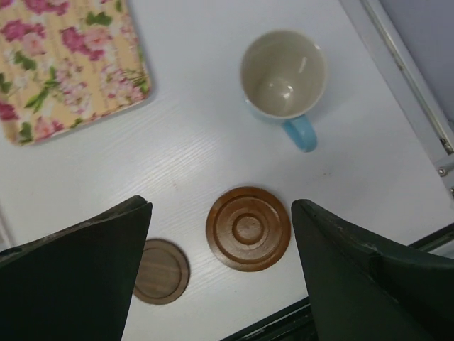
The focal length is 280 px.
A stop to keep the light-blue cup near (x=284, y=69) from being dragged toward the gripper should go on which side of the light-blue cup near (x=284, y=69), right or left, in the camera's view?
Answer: left
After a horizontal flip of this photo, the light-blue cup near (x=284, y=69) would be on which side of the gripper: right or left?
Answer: left
